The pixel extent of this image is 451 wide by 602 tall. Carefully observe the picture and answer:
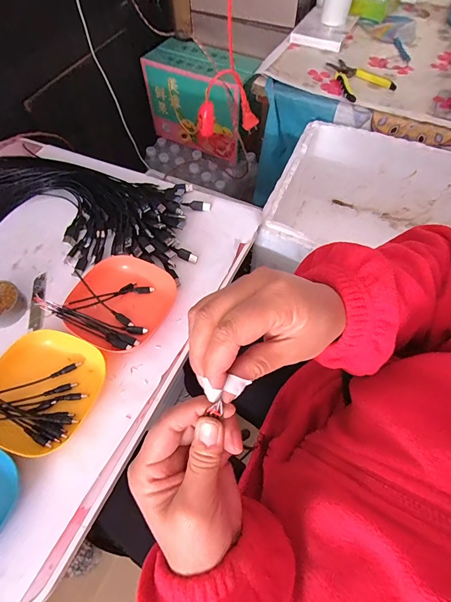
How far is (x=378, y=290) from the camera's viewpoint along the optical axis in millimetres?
250

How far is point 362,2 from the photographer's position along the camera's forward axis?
851mm

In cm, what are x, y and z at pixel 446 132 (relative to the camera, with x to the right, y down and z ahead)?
(43.9, -33.5, 65.9)

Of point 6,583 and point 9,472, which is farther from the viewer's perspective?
point 9,472

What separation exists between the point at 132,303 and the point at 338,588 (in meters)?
0.38

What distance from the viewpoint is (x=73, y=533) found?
1.139ft

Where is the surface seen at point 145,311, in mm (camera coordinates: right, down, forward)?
(-115, 16, 475)

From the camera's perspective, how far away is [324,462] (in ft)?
0.92

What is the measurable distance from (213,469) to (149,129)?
1124 mm

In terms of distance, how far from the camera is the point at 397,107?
0.69 m

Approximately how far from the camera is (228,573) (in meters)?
0.21

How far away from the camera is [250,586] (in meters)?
0.21

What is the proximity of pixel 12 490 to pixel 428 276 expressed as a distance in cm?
48.1

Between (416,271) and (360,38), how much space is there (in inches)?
32.87

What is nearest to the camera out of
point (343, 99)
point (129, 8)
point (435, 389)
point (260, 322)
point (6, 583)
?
point (260, 322)

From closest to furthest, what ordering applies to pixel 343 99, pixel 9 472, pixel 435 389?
pixel 435 389 < pixel 9 472 < pixel 343 99

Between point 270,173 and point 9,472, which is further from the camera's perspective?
point 270,173

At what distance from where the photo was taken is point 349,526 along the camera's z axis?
21.8 centimetres

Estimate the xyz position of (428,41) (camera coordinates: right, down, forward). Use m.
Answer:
(0.509, -0.651, 0.832)

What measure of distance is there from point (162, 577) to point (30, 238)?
1.721 ft

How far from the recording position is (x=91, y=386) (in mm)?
422

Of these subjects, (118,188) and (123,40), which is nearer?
(118,188)

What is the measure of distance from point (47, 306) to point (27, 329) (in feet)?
0.21
